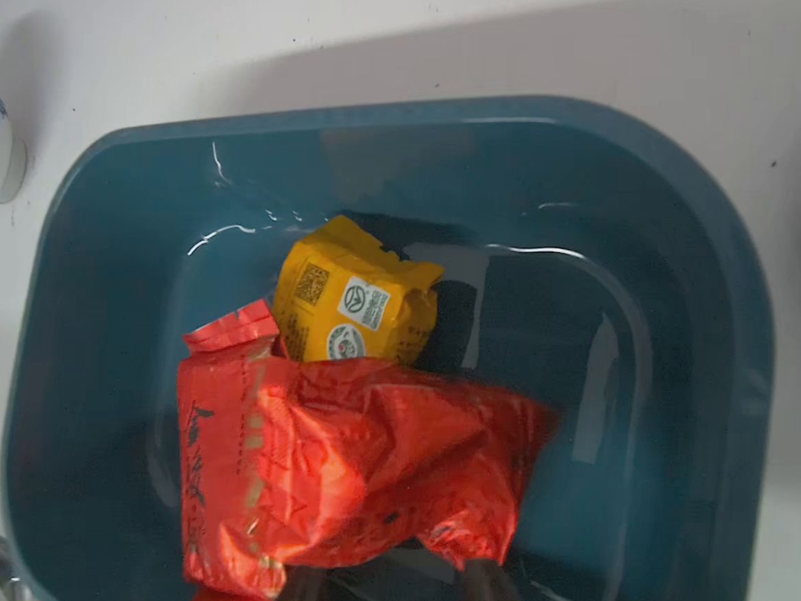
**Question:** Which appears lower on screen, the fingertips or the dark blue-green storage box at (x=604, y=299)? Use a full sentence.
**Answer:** In the shot, the fingertips appear lower than the dark blue-green storage box at (x=604, y=299).

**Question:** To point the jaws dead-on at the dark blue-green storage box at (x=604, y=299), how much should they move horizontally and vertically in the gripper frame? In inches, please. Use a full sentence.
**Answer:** Aligning the claw with the dark blue-green storage box at (x=604, y=299) in gripper coordinates takes 3.1 inches to the right and 0.9 inches up.

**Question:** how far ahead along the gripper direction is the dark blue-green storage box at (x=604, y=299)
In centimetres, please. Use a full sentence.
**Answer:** The gripper's remaining advance to be level with the dark blue-green storage box at (x=604, y=299) is 7.4 centimetres.

